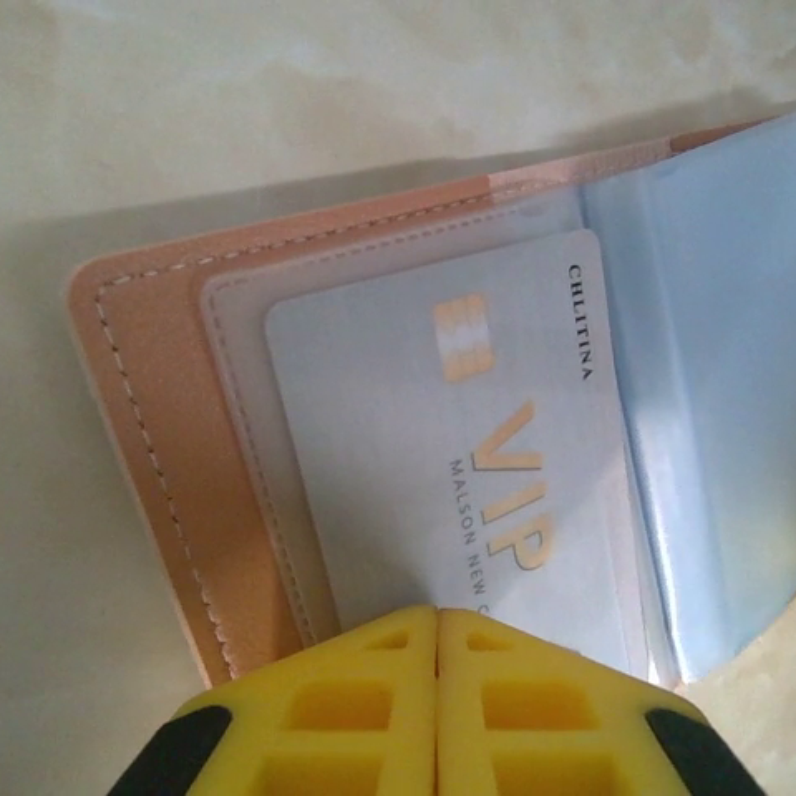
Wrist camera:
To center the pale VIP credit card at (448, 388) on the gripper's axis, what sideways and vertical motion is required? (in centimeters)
0.1 to the right, then 3.4 up
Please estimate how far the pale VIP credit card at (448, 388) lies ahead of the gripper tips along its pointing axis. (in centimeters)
1.2
